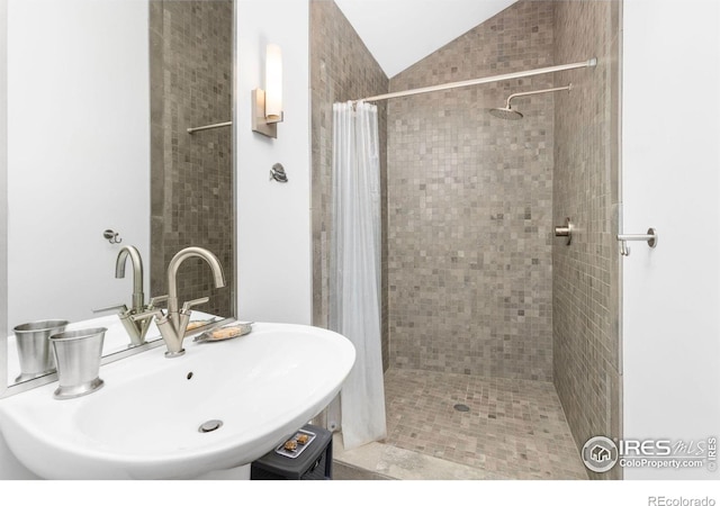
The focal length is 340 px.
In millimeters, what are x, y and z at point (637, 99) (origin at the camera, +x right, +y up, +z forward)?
(841, 466, 1038)

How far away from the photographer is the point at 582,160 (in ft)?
5.25

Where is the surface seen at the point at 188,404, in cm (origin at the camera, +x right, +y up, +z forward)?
(-44, -38, 87)

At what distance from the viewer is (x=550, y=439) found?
1.76 meters

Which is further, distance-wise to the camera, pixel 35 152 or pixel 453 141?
pixel 453 141

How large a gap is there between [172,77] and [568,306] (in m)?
2.16

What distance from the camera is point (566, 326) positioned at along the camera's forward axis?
6.54 feet

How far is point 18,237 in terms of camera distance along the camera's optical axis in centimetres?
74

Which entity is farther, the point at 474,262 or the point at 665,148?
the point at 474,262

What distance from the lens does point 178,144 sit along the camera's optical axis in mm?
1135

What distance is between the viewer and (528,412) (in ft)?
6.74

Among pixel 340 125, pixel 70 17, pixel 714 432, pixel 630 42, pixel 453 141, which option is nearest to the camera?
pixel 714 432

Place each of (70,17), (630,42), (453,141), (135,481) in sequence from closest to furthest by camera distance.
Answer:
(135,481), (70,17), (630,42), (453,141)

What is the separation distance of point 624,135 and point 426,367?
203 centimetres

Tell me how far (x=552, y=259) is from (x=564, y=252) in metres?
0.40

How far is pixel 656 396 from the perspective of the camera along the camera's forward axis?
3.06 feet

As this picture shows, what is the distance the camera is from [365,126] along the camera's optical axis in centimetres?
182

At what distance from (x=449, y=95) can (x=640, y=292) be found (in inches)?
78.9

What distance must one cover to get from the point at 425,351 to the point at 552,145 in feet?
5.73

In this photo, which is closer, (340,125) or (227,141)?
(227,141)

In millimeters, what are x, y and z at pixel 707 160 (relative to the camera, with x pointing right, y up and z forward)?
(743, 199, 732)

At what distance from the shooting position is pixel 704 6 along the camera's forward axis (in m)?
0.73

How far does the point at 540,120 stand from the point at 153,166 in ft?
7.90
